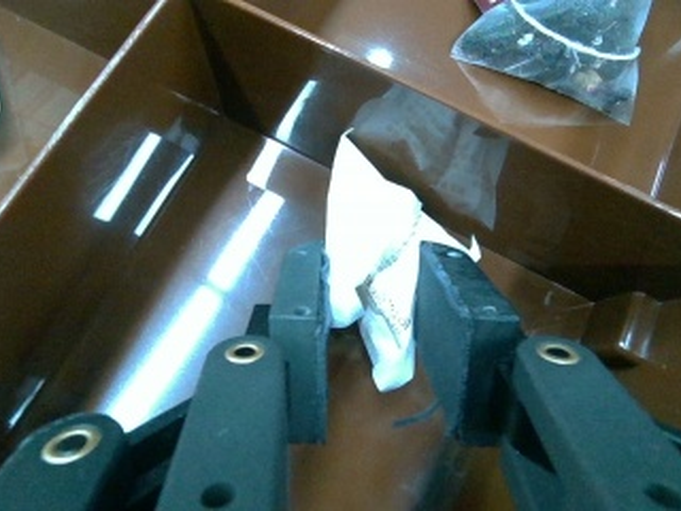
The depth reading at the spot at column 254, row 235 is 0.126 m.
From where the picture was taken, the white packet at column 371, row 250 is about 0.093 m away.
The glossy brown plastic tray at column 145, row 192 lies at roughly 0.114 m from the camera.
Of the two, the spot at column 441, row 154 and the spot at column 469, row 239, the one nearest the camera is the spot at column 441, row 154.
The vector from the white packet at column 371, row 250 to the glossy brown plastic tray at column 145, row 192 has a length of 0.061 m.
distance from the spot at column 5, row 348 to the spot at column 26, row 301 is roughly 0.011 m
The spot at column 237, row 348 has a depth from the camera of 0.068 m.
